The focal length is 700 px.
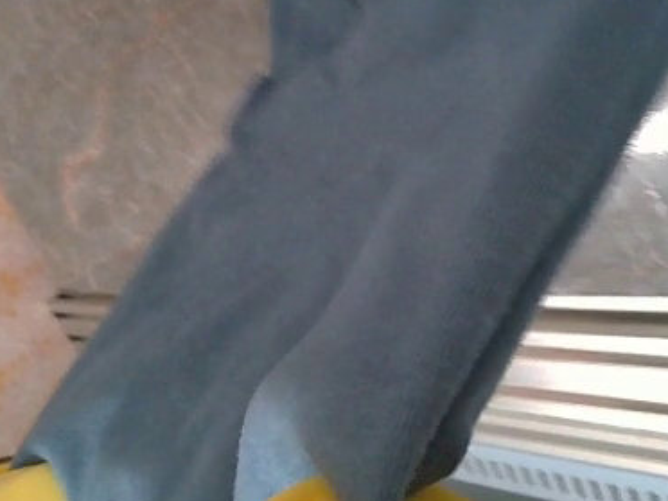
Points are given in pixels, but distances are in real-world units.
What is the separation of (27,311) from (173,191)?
323 mm

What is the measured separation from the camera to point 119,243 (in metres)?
0.581

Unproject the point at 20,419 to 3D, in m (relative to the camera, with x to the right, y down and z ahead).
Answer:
(-0.311, 0.168, 0.719)

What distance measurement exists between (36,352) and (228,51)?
0.478 meters

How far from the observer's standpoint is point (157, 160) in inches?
18.85

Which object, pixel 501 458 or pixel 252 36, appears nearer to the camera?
pixel 252 36

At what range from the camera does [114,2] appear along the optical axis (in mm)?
411

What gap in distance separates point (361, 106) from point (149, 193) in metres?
0.285

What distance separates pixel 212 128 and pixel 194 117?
0.014 meters

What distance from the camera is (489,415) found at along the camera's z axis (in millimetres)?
416

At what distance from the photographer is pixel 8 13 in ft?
1.594

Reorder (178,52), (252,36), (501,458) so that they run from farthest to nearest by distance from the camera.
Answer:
(501,458), (178,52), (252,36)

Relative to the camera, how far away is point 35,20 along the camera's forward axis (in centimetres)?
47.2

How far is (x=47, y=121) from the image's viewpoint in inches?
21.23

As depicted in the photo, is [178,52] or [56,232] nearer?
[178,52]

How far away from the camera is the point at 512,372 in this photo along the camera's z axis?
0.384m

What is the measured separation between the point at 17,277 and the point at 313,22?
52.6 cm

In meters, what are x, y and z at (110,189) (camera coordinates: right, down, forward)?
(-0.169, -0.047, 0.540)

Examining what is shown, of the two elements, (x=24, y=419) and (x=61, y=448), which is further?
(x=24, y=419)

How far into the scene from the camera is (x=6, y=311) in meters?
0.709

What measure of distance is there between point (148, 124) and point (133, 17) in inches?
2.97

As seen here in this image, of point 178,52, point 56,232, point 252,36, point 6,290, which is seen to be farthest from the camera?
point 6,290

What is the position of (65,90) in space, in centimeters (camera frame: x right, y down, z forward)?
(-18.7, -11.2, 49.7)
